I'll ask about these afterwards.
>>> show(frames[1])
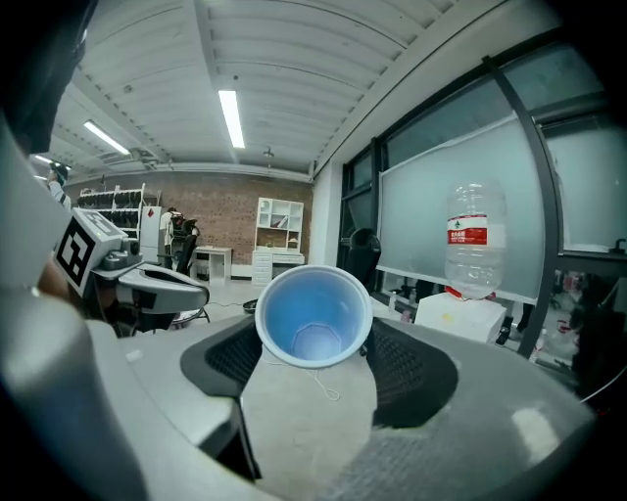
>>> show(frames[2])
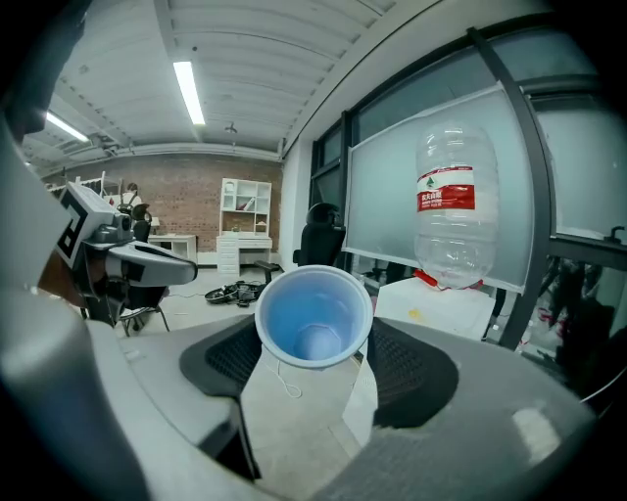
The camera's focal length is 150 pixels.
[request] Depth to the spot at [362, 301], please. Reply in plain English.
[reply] The spot at [362, 301] is at a depth of 0.09 metres.
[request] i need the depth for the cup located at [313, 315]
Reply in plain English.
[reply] Relative to the camera, the cup located at [313, 315] sits at a depth of 0.11 metres.
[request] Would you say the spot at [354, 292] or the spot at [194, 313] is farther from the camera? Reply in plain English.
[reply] Seen from the camera, of the spot at [354, 292] and the spot at [194, 313] the further one is the spot at [194, 313].
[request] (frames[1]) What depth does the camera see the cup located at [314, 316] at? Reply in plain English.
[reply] The picture puts the cup located at [314, 316] at a depth of 0.10 metres.
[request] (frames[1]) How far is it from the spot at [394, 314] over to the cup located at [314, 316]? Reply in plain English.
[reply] The distance of the spot at [394, 314] from the cup located at [314, 316] is about 1.52 metres.
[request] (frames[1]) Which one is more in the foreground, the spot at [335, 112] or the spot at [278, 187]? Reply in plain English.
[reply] Of the spot at [335, 112] and the spot at [278, 187], the camera is closer to the spot at [335, 112].
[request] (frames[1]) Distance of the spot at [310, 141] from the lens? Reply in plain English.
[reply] The depth at the spot at [310, 141] is 2.33 metres.
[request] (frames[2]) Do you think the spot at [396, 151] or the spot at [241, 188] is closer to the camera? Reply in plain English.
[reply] In the comparison between the spot at [396, 151] and the spot at [241, 188], the closer to the camera is the spot at [396, 151].
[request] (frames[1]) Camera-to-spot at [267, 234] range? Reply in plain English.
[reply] The camera is separated from the spot at [267, 234] by 3.20 metres.
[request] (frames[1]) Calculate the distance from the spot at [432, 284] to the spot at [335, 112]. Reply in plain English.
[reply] A string stretched from the spot at [432, 284] to the spot at [335, 112] would measure 2.40 metres.
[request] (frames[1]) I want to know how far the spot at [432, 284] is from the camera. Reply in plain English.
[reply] The spot at [432, 284] sits 1.10 metres from the camera.
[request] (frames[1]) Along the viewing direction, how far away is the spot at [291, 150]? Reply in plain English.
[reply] The picture puts the spot at [291, 150] at a depth of 2.61 metres.
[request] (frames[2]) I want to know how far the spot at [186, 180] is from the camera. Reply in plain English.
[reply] The depth of the spot at [186, 180] is 2.32 metres.
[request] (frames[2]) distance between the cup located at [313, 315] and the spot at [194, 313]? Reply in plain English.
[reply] As the crow flies, the cup located at [313, 315] to the spot at [194, 313] is 1.89 metres.
